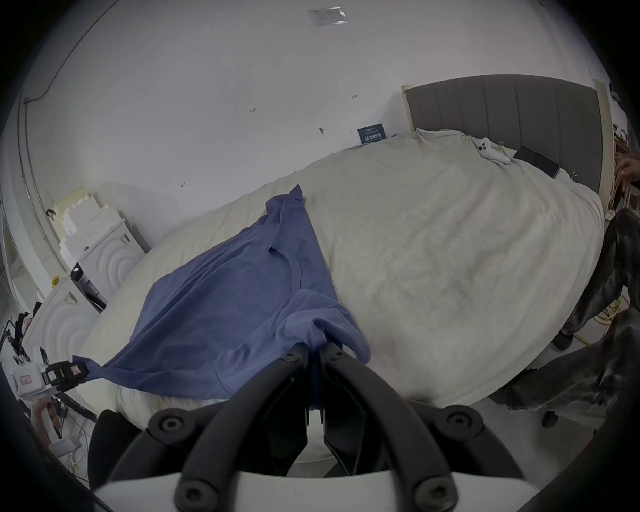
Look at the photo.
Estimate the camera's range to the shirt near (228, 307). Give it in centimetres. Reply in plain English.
32.4 cm.
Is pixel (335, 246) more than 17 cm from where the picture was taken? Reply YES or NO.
YES
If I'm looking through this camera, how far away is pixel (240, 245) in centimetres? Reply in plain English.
The depth is 47.5 cm.
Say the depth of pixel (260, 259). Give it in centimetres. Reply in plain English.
40.5 cm from the camera.
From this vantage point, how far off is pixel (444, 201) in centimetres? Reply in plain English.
Its depth is about 35.5 cm.
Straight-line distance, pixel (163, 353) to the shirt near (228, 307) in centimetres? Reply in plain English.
Approximately 17.1 cm.
